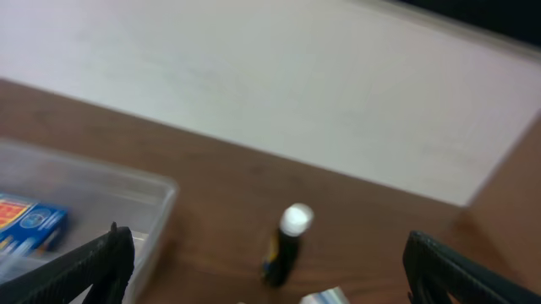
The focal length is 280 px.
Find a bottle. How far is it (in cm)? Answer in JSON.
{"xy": [279, 262], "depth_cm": 33.9}
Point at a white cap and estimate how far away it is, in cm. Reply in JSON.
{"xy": [297, 216], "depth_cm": 32.1}
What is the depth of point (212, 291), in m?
0.34
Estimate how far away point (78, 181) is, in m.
0.32
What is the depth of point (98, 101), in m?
0.61
